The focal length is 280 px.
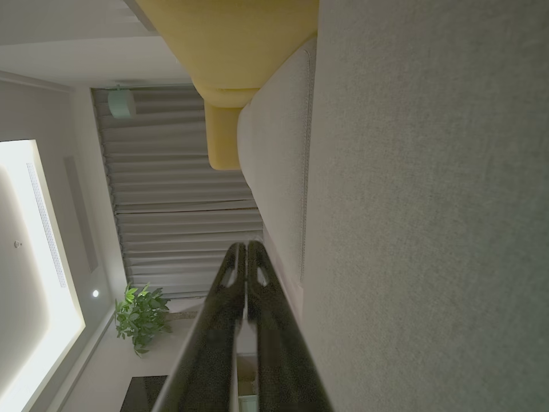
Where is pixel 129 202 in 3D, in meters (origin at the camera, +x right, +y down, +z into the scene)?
(-1.951, -0.055, 3.633)

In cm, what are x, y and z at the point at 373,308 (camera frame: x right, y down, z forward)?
(7.6, 8.0, 22.2)

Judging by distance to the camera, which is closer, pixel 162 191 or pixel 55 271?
pixel 55 271

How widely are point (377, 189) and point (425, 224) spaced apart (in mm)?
52

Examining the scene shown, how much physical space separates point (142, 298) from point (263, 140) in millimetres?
3123

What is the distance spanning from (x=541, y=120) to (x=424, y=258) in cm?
8.6

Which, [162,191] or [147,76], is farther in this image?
[162,191]

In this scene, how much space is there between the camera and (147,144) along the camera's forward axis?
3501mm

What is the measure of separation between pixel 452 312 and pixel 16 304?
10.813ft

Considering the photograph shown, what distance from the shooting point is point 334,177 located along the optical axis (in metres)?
0.293

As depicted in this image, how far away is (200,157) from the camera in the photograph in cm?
364.8

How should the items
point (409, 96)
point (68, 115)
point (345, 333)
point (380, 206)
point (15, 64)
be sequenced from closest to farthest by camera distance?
point (409, 96) → point (380, 206) → point (345, 333) → point (15, 64) → point (68, 115)

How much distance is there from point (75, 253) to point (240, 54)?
3.432m

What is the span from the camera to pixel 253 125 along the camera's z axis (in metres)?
1.249

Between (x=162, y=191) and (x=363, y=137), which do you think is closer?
(x=363, y=137)

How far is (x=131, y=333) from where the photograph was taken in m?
3.077

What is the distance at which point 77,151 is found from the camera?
329.8cm

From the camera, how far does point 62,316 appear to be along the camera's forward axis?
2821 millimetres

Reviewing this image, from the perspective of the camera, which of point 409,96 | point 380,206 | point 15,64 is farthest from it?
point 15,64

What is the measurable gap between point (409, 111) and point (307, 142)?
0.414m

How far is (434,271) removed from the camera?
16.4 cm

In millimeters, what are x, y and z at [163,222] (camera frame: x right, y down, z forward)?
(-1531, 223, 3768)

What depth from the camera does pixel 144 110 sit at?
134.05 inches
